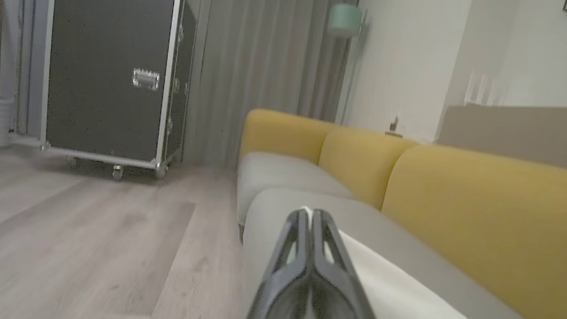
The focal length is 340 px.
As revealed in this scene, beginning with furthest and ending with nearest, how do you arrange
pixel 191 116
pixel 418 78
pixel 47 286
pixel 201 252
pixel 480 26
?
pixel 191 116 > pixel 418 78 > pixel 480 26 > pixel 201 252 > pixel 47 286

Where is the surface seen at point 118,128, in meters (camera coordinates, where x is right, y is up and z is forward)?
(-1.051, 0.194, 2.247)

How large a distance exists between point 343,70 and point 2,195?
9.682 ft

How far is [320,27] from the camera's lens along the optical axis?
136.75 inches

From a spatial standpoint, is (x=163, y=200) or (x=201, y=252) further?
(x=163, y=200)

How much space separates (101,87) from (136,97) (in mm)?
205

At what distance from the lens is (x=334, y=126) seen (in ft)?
8.816

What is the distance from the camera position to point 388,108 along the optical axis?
2.374m

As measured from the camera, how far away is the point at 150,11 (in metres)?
2.176

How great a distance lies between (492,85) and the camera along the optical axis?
1.675 metres

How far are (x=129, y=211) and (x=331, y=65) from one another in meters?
2.492

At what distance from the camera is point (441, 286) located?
2.332ft

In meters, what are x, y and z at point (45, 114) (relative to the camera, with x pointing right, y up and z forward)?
(-1.455, 0.271, 2.164)

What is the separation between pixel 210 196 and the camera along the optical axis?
7.720 feet

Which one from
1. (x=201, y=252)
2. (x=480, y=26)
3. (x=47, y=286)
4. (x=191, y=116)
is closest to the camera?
(x=47, y=286)

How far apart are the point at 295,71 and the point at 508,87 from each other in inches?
85.03

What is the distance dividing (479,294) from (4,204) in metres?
1.943

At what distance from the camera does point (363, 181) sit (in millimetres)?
1736

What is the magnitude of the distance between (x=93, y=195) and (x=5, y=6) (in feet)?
6.199

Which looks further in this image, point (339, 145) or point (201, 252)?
point (339, 145)

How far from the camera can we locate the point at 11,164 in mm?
2219

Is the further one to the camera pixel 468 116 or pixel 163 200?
pixel 163 200

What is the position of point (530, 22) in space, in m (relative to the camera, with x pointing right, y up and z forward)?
(1.196, 0.671, 1.593)
